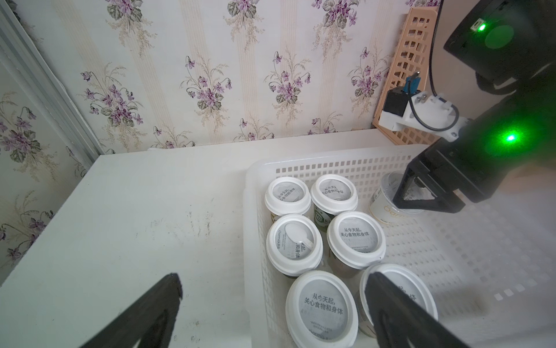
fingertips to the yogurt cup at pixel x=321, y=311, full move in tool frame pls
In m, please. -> right 0.047; down 0.117; forward 0.053
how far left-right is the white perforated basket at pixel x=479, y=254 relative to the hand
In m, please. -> right 0.295
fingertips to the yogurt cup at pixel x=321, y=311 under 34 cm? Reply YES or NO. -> YES
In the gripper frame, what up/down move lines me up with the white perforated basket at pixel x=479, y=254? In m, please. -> down 0.137
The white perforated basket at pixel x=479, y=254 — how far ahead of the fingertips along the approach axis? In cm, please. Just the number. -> 13.6
